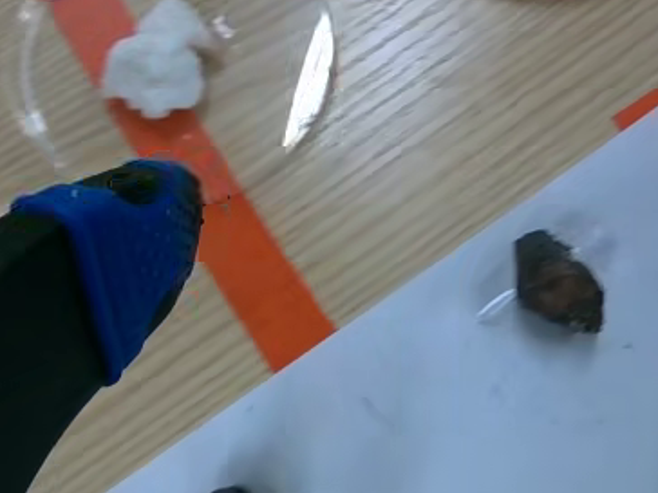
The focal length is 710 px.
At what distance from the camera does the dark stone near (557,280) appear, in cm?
around 16.8 cm
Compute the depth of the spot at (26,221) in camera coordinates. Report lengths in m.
around 0.089 m
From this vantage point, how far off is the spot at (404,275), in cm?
around 19.2 cm
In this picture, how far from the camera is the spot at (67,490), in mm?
around 193 mm
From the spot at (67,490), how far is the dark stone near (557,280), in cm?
around 13.4 cm
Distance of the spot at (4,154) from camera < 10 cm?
no
